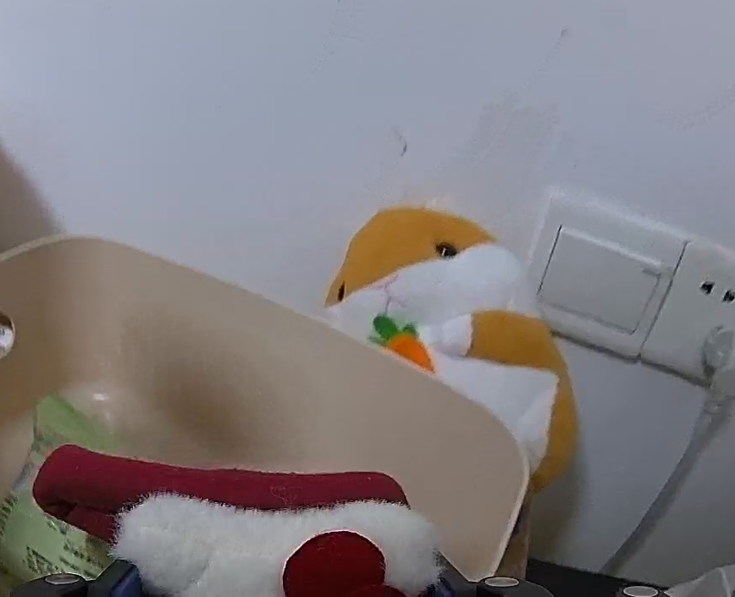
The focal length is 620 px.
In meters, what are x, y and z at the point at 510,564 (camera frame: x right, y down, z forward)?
(0.085, 0.147, 0.333)

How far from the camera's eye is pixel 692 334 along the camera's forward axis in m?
0.366

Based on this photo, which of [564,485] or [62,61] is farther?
[564,485]

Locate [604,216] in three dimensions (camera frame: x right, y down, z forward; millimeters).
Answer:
(138, -51, 351)

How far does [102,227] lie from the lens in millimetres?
436

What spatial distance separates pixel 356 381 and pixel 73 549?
5.84 inches

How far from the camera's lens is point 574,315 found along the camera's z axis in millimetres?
382

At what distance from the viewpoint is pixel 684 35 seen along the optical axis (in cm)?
29.6

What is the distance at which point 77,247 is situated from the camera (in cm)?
34.4

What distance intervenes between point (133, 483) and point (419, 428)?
0.563ft

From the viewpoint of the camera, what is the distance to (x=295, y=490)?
12.2 cm

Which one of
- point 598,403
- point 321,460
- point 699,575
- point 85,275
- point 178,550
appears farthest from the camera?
point 699,575

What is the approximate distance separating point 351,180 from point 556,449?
195 mm

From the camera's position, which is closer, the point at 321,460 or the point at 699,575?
the point at 321,460

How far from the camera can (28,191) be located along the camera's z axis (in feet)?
1.425

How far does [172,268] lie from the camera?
0.331 metres

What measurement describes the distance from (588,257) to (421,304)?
0.395 ft
